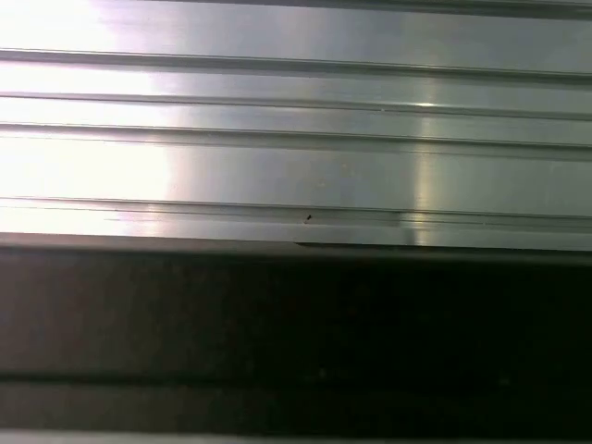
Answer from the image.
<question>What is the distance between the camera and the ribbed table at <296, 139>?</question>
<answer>206 millimeters</answer>
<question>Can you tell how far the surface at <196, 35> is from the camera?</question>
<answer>202 millimeters</answer>
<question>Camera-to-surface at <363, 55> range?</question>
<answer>204 millimeters</answer>
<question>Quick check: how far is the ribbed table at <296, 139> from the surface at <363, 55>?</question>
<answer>60 millimeters</answer>
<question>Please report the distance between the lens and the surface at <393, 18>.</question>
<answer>205 millimeters</answer>
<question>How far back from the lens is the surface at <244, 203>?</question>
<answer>214 millimeters</answer>
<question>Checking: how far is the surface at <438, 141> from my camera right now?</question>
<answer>209 millimeters</answer>
